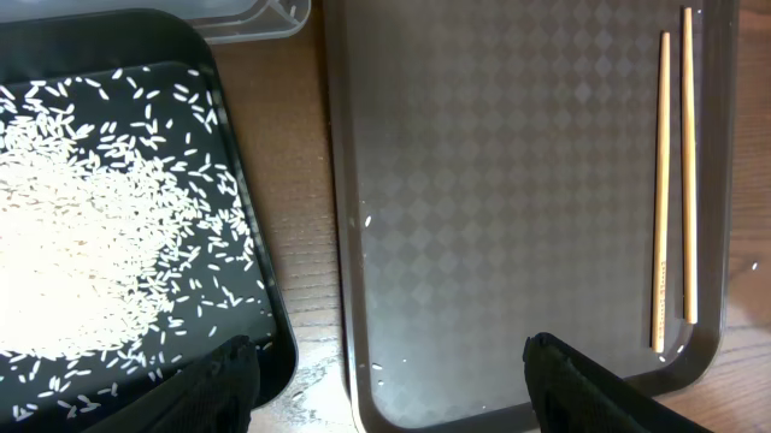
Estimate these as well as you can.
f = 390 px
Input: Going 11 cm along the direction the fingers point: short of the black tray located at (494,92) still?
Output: Yes
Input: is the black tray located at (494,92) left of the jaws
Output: No
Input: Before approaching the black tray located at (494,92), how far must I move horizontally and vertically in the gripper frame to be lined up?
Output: Right: 6.8 cm, up: 3.4 cm
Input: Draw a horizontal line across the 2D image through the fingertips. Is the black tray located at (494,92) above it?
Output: Yes
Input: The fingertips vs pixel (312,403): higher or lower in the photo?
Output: Higher
